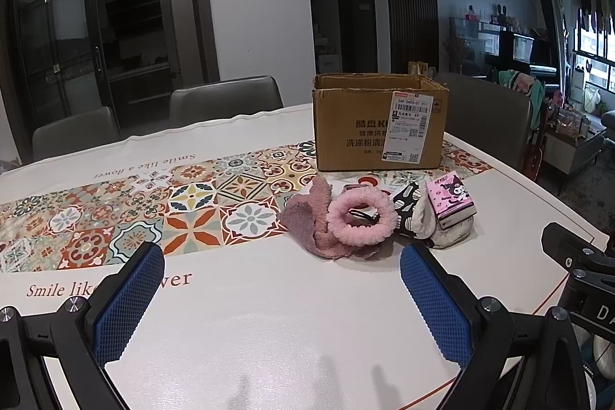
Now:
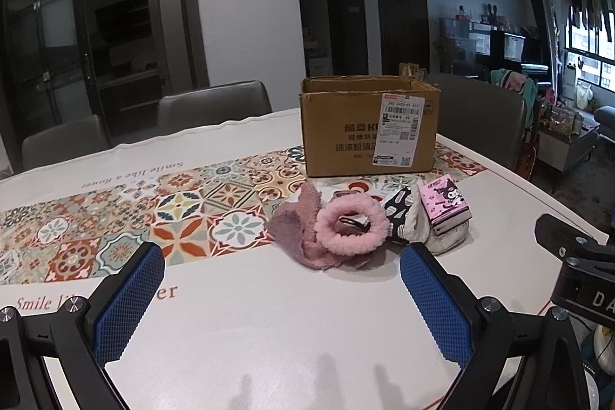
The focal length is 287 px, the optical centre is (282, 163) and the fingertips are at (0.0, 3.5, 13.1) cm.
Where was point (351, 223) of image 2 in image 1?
[360, 216]
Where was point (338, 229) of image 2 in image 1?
[349, 220]
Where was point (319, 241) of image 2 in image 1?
[330, 232]
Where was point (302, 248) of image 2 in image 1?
[314, 238]
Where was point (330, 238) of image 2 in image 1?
[341, 228]
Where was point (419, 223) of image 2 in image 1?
[426, 217]
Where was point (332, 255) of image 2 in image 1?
[343, 245]
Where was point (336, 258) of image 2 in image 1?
[346, 248]
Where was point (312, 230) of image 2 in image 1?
[324, 221]
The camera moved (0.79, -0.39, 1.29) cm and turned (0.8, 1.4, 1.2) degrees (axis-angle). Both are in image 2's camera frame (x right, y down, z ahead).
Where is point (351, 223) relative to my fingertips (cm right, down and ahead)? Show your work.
Match in image 1: (360, 216)
Lens distortion: small
Corrected for the turn = (360, 216) rotated by (-0.8, -1.4, -1.2) degrees = (354, 218)
Parallax in y = 218 - 223 = -5 px, too small to triangulate
Depth by eye ≈ 29.8 cm
Right of the camera ≈ 7.4 cm
Down from the camera ≈ 6.5 cm
Offset = (right, down, depth) - fingertips = (7.4, 6.5, 29.8) - (0.0, 3.5, 13.1) = (7.4, 3.0, 16.7) cm
Between the fingers? no
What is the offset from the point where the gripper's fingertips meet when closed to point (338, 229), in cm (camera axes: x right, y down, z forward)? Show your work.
Match in image 1: (349, 220)
Lens distortion: small
Corrected for the turn = (349, 220) rotated by (-0.8, -1.4, -1.2) degrees = (343, 223)
Parallax in y = 223 - 229 = -6 px, too small to triangulate
Depth by eye ≈ 29.6 cm
Right of the camera ≈ 6.0 cm
Down from the camera ≈ 7.0 cm
Offset = (right, down, depth) - fingertips = (6.0, 7.0, 29.6) - (0.0, 3.5, 13.1) = (6.0, 3.5, 16.5) cm
Between the fingers? no
